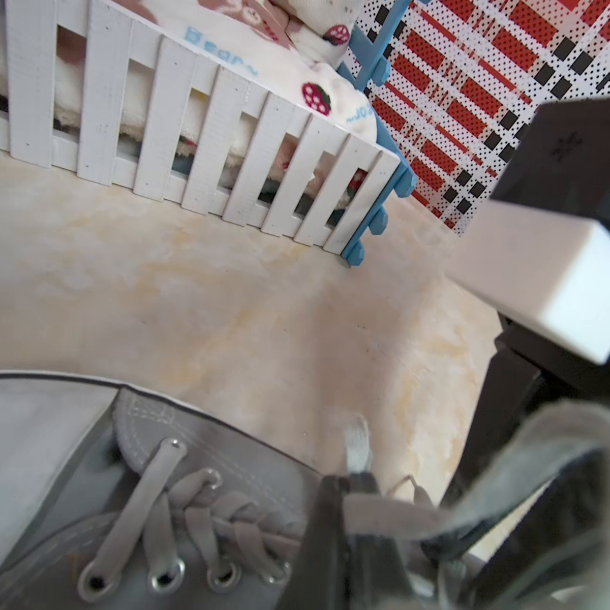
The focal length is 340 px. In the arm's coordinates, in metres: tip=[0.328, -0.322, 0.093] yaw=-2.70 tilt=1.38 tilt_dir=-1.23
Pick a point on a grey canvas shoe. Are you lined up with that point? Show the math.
Grey canvas shoe: pixel (42, 490)
Spot straight below the gripper: (248, 577)
Gap right in the picture ≈ -0.076 m
Gap up in the picture ≈ 0.003 m
Picture right, in the arm's axes = (cos(yaw), sin(yaw)) = (cos(-2.70), sin(-2.70)) = (-0.904, -0.427)
Picture up, in the arm's axes = (-sin(yaw), cos(yaw)) = (0.427, -0.904)
Move = gap right * picture right + gap up * picture up = -0.076 * (-0.904, -0.427) + 0.003 * (0.427, -0.904) = (0.070, 0.030) m
Goal = tip + move = (0.328, -0.322) + (0.070, 0.030) = (0.398, -0.292) m
Length of the move = sqrt(0.070^2 + 0.030^2) = 0.076 m
Lined up (within 0.02 m)? 0.076 >= 0.02, so no
